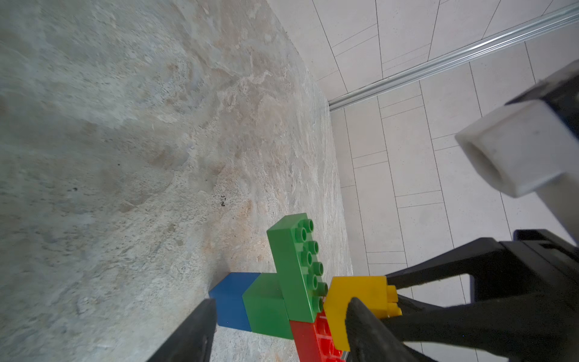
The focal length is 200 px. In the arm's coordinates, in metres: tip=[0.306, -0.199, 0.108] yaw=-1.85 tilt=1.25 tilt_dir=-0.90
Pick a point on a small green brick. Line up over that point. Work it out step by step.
Small green brick: pixel (266, 310)
Going straight down, the gripper lands at: (161, 298)
Error right in the picture ≈ 0.045 m
Error up in the picture ≈ -0.008 m
Picture right, in the arm's axes = (cos(yaw), sin(yaw)) = (cos(-1.85), sin(-1.85)) = (-0.276, -0.961)
Picture up, in the arm's axes = (-sin(yaw), cos(yaw)) = (0.961, -0.276)
Move = error right * picture right + error up * picture up = 0.045 * (-0.276, -0.961) + (-0.008) * (0.961, -0.276) = (-0.020, -0.041) m
New position = tip + move = (0.306, -0.199) + (-0.020, -0.041) = (0.286, -0.240) m
Length of the move = sqrt((-0.020)^2 + (-0.041)^2) = 0.046 m
Lined up already (within 0.02 m)? 0.046 >= 0.02, so no
